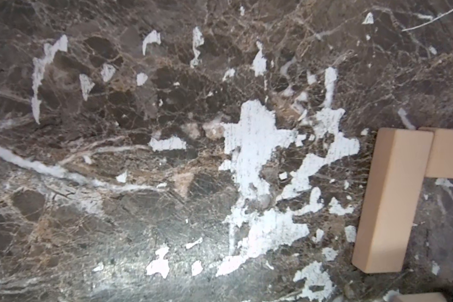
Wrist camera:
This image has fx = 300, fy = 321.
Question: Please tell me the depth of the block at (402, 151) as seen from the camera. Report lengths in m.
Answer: roughly 0.186 metres

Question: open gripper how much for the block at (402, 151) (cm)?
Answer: roughly 3.3 centimetres

